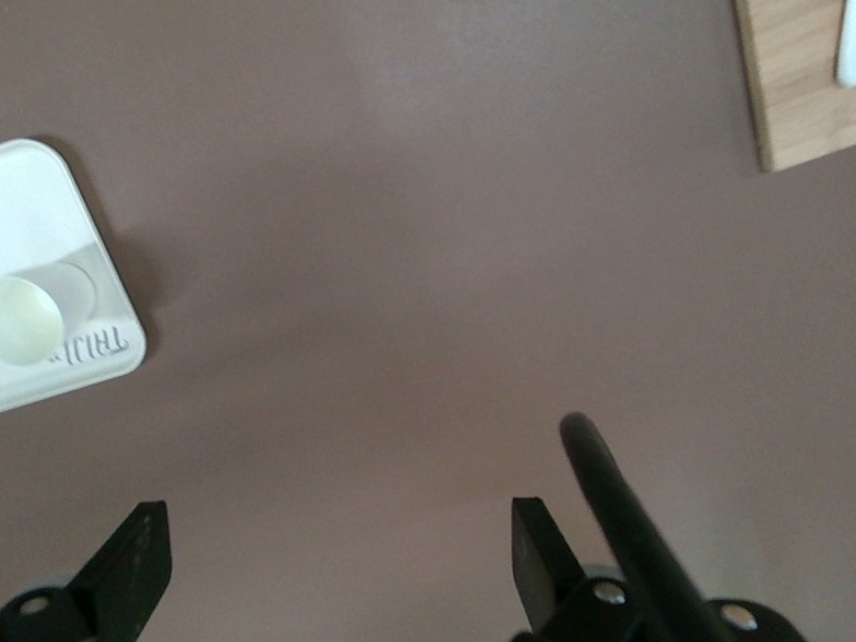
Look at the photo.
Which way must you shift to be aligned with the white cup at x=18, y=316: left or right? Tell me briefly. -> Going by the photo, left.
With 23 cm more along my pointing direction, would I still be short of the white cup at x=18, y=316? Write 1 for yes and 0 for no. -> 1
